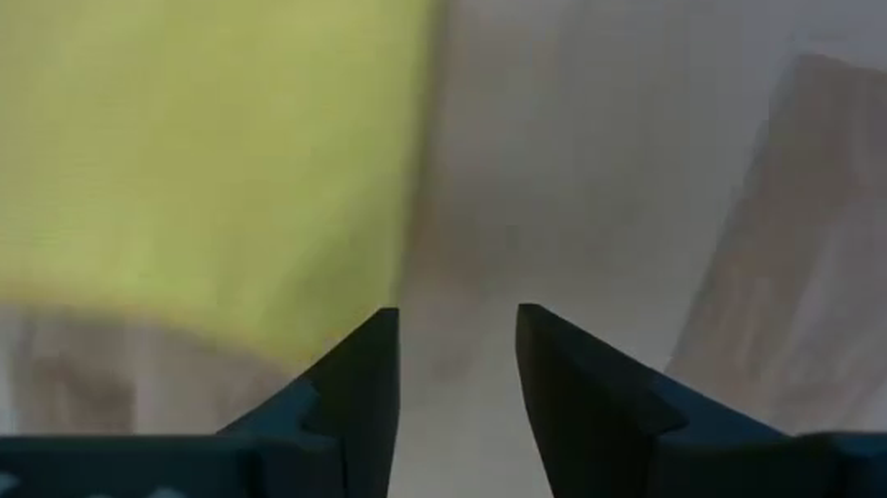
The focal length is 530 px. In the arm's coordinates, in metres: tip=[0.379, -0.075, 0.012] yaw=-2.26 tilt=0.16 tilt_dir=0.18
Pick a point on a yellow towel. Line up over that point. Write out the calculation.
Yellow towel: pixel (147, 89)
Spot straight below the gripper: (458, 299)
Offset right in the image: about -0.073 m
Offset up in the image: about 0.049 m
Image right, in the arm's axes = (cos(yaw), sin(yaw)) = (cos(-2.26), sin(-2.26)) = (-0.636, -0.772)
Image up, in the arm's axes = (-sin(yaw), cos(yaw)) = (0.772, -0.636)
Move = offset right * image right + offset up * image up = -0.073 * (-0.636, -0.772) + 0.049 * (0.772, -0.636) = (0.084, 0.025) m
New position = tip + move = (0.379, -0.075) + (0.084, 0.025) = (0.463, -0.050) m
Distance to move = sqrt(0.084^2 + 0.025^2) = 0.088 m
Lined up before moving (within 0.02 m)? 0.088 >= 0.02, so no
